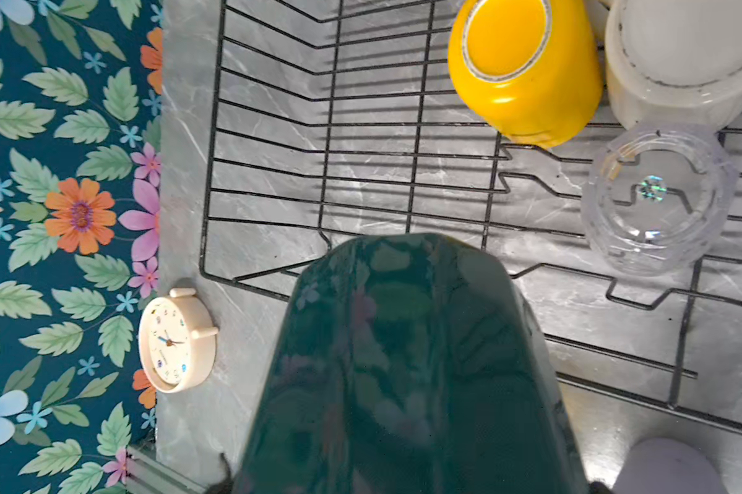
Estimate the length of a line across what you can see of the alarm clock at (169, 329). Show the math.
Physical size ≈ 13.0 cm
Edges: (153, 300), (199, 383)
Size in pixels = √((199 - 153)² + (383 - 300)²) = 95 px
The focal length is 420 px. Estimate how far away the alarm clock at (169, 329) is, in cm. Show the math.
Depth = focal length × physical size / size in pixels = 420 × 13.0 / 95 = 57.5 cm
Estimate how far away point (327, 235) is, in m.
0.465
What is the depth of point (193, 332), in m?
0.544
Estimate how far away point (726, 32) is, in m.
0.198
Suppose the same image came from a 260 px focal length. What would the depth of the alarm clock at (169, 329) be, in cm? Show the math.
Depth = focal length × physical size / size in pixels = 260 × 13.0 / 95 = 35.6 cm
